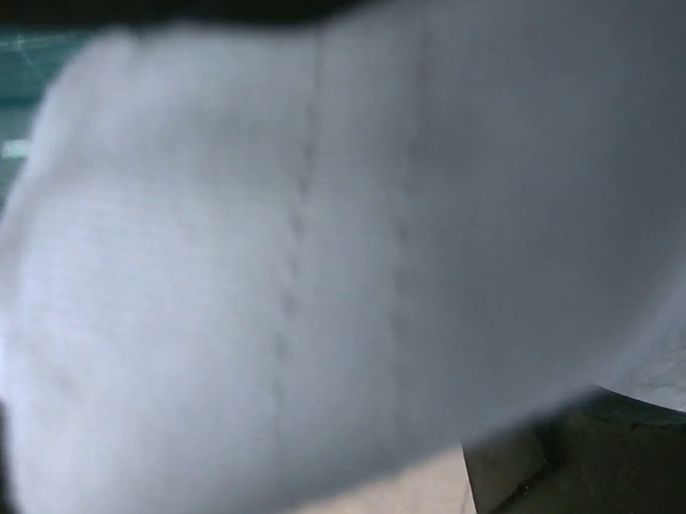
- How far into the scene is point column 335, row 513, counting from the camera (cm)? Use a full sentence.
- Looking through the camera, point column 335, row 513 is about 19.1 cm away.
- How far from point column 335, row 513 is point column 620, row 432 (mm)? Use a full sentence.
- The segment joining point column 620, row 432 and point column 335, row 513 has a length of 167 mm.
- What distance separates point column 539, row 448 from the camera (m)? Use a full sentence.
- From the lens, point column 539, row 448 is about 0.074 m away.
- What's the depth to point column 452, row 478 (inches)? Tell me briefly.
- Point column 452, row 478 is at a depth of 7.0 in.
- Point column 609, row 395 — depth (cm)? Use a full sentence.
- The distance from the camera to point column 609, row 395 is 8.0 cm.
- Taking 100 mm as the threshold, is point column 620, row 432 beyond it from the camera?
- No
